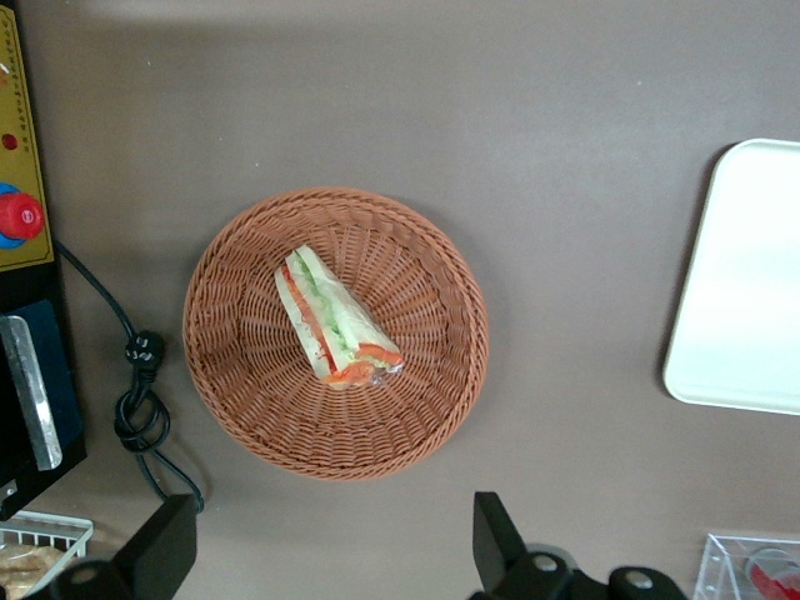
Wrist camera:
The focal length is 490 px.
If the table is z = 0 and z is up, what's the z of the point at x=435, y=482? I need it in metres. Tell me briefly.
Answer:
Its height is 0.000 meters.
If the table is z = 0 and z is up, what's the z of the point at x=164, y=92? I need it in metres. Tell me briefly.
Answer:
Its height is 0.000 meters.
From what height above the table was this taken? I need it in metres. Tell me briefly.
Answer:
The camera is at 0.495 meters.
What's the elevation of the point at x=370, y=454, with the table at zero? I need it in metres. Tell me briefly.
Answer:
Its height is 0.041 meters.
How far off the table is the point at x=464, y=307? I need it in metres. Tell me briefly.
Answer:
It's 0.051 meters up.
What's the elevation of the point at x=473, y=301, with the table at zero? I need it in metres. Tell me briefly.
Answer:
Its height is 0.057 meters.
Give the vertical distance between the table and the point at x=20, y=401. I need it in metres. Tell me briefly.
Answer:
It's 0.109 meters up.
